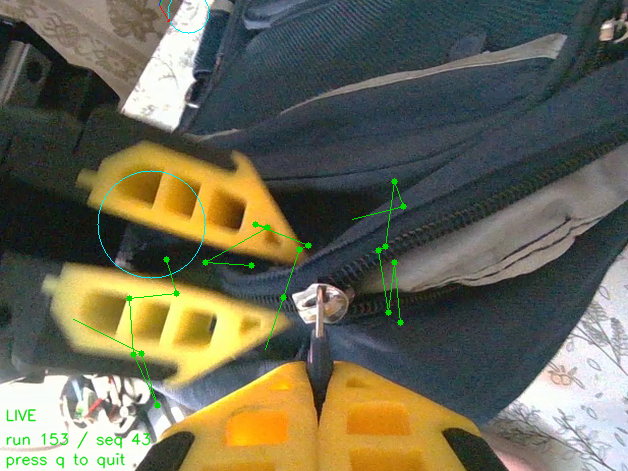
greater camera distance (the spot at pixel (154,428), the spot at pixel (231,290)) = The spot at pixel (154,428).
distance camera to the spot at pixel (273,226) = 12 cm.
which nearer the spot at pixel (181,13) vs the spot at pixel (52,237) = The spot at pixel (52,237).
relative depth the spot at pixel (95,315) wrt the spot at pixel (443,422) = 4 cm.
